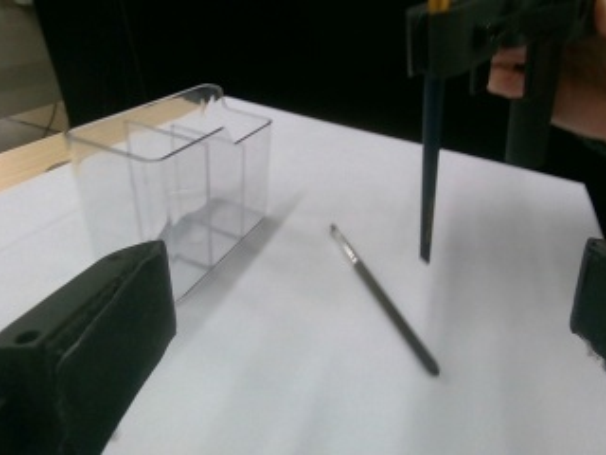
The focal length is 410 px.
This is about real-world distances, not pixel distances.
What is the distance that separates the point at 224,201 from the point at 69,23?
3.766 ft

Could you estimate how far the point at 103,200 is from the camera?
238 mm

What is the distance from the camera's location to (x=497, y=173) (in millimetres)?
474

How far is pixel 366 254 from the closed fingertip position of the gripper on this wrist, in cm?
21.5

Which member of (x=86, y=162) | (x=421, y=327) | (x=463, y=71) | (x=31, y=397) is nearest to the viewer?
(x=31, y=397)

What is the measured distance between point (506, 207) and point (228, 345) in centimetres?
31.7

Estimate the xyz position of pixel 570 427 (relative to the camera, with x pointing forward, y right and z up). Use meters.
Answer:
(0.212, 0.146, -0.109)

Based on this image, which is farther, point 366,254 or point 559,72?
point 366,254

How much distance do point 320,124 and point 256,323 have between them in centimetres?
35.5

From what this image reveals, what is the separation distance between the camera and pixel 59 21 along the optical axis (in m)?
1.124

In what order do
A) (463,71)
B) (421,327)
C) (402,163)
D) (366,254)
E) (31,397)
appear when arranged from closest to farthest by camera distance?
(31,397) → (463,71) → (421,327) → (366,254) → (402,163)

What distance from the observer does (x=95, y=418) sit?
2.49 inches

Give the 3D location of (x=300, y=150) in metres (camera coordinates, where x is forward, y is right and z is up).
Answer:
(0.474, -0.002, 0.088)

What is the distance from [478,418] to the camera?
0.213 metres

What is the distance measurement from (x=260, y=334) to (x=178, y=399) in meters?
0.058

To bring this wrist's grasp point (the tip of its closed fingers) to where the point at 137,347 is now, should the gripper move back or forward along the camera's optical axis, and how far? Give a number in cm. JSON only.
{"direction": "back", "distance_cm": 3.8}

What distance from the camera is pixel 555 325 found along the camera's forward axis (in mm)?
276

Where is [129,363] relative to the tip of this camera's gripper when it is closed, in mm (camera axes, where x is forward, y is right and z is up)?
(-41, -47, -15)

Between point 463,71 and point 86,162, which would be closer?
point 463,71

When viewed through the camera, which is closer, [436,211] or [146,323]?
[146,323]

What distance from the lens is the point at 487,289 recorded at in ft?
0.990

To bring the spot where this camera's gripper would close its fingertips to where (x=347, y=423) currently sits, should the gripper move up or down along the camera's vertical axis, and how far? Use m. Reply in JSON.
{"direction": "down", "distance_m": 0.092}

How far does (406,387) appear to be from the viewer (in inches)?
8.89

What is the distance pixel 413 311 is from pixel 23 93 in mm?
1671

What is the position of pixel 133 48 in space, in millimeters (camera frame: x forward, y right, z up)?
(1205, -481, 511)

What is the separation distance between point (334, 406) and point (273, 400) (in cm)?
3.2

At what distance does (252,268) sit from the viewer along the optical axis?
300mm
